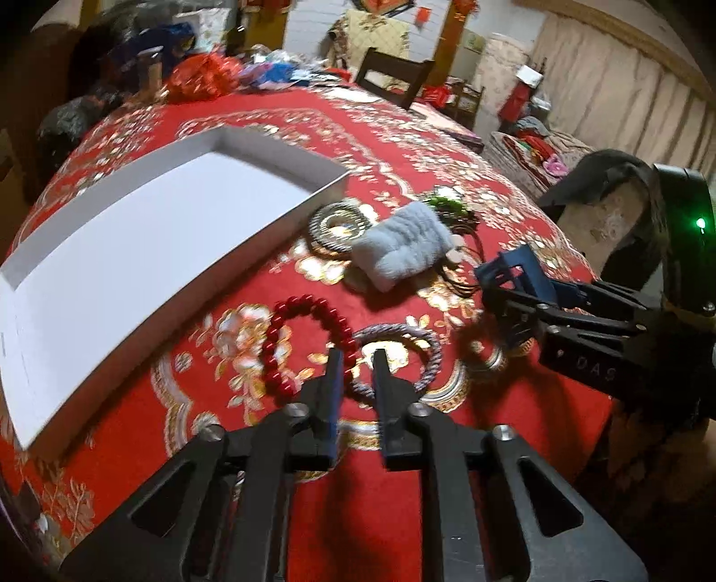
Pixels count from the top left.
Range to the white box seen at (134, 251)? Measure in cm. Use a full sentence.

Relative to the camera, the white box seen at (134, 251) sits at a depth of 17.6 cm.

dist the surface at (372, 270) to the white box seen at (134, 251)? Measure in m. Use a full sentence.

The distance separating the surface at (372, 270) and the white box seen at (134, 251) is roughly 0.198 m.

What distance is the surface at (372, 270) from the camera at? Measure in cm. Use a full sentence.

From where the picture was taken, the surface at (372, 270) is about 18.7 cm away.

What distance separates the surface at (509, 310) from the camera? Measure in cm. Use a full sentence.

From the lens, the surface at (509, 310) is about 15.2 cm away.

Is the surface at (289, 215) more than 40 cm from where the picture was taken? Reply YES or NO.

NO.

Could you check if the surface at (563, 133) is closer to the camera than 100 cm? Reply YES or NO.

NO.

